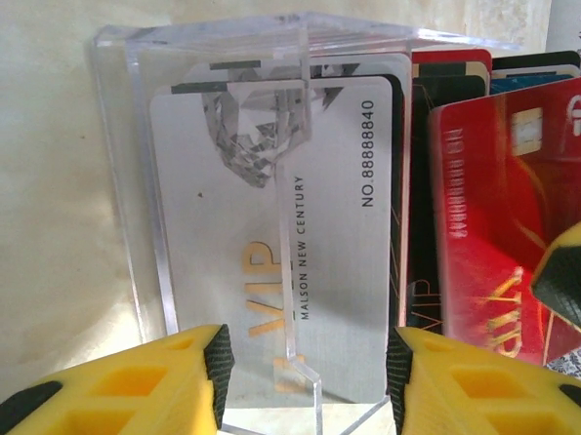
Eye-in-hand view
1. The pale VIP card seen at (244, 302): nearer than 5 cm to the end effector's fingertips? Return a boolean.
true
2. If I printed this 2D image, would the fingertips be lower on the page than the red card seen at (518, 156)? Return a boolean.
true
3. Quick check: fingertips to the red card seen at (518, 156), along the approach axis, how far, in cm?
2.8 cm
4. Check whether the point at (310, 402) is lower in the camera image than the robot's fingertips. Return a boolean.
true
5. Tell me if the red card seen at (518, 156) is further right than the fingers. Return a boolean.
true
